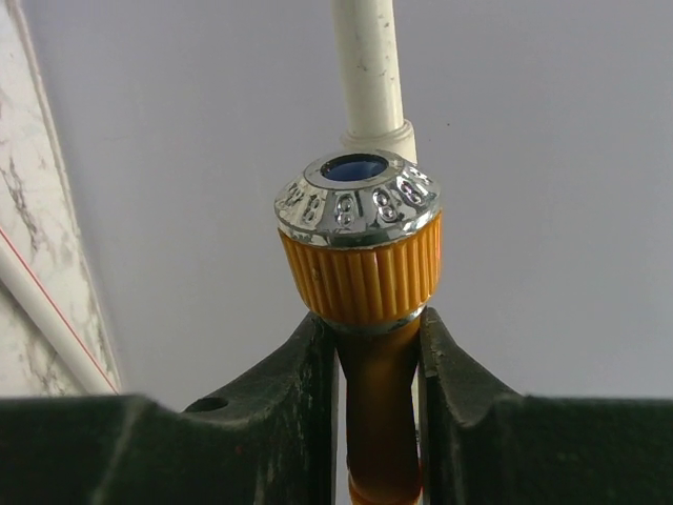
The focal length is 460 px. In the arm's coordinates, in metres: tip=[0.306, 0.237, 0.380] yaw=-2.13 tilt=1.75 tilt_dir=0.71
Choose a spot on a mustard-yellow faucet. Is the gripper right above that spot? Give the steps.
Mustard-yellow faucet: pixel (363, 276)
Where the gripper would land: left of the picture
Gap right in the picture ≈ 0.007 m
Gap up in the picture ≈ -0.055 m
Picture right, in the arm's axes = (cos(yaw), sin(yaw)) = (cos(-2.13), sin(-2.13)) = (-0.531, -0.848)
Picture up, in the arm's axes = (-sin(yaw), cos(yaw)) = (0.848, -0.531)
Move = gap right × picture right + gap up × picture up = 0.007 × (-0.531, -0.848) + (-0.055) × (0.848, -0.531) = (-0.050, 0.023) m
New position = tip + move = (0.306, 0.237) + (-0.050, 0.023) = (0.256, 0.260) m
Length of the move = √((-0.050)² + 0.023²) = 0.055 m
Lined up (within 0.02 m)? 0.055 ≥ 0.02, so no
